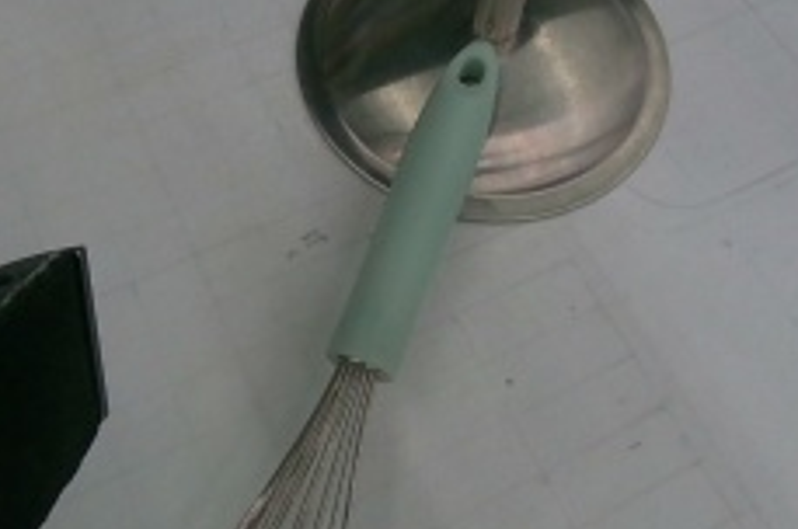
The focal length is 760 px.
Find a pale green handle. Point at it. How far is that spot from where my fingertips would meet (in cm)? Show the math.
Where the fingertips would meet: at (435, 286), depth ~ 11.2 cm
Pale green handle: at (444, 144), depth ~ 24.2 cm
Forward = object depth - fingertip depth = 24.2 - 11.2 = 13.0 cm
Right of the fingertips ~ 1.3 cm
Down from the fingertips ~ -3.8 cm
Straight-line distance = sqrt(forward**2 + right**2 + down**2) = sqrt(13.0**2 + 1.3**2 + (-3.8)**2) = 13.6 cm
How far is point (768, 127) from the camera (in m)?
0.294
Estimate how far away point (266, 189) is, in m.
0.272
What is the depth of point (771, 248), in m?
0.273
